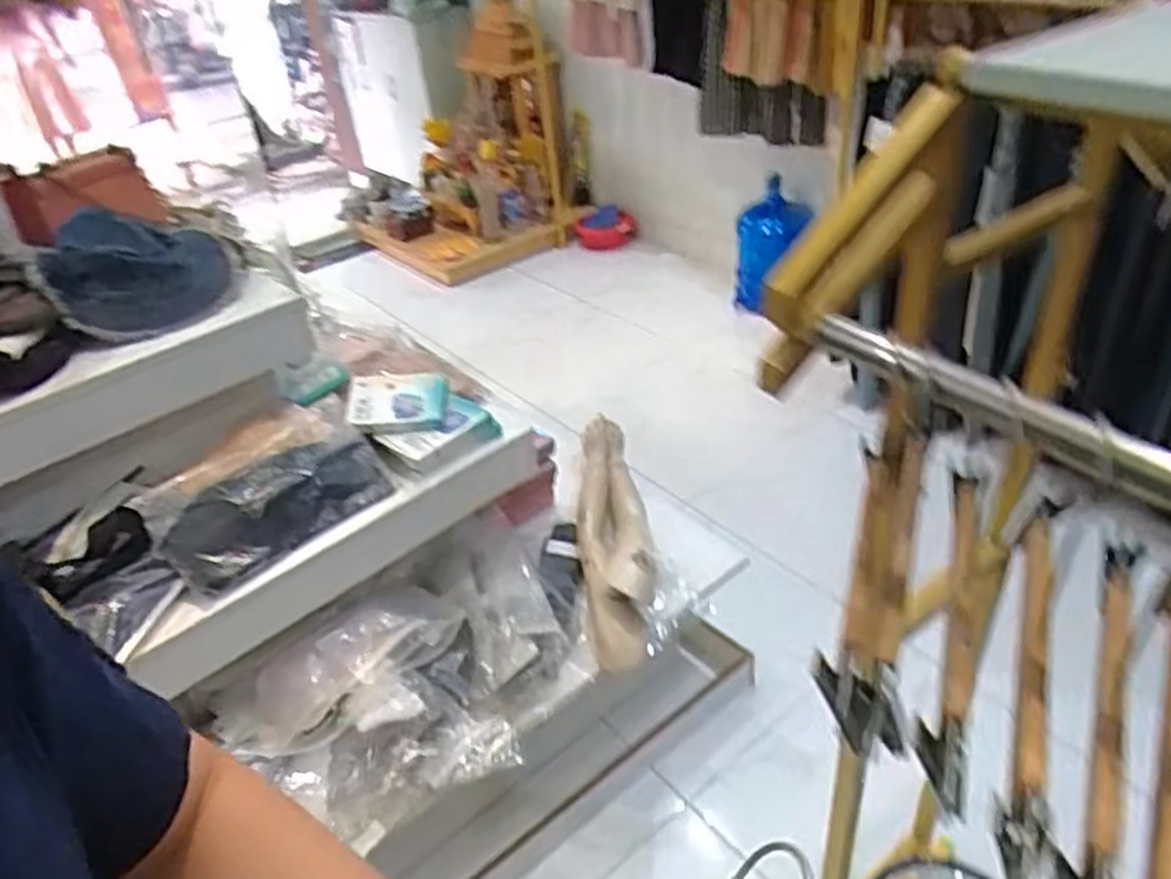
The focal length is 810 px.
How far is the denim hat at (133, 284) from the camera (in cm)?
128.1
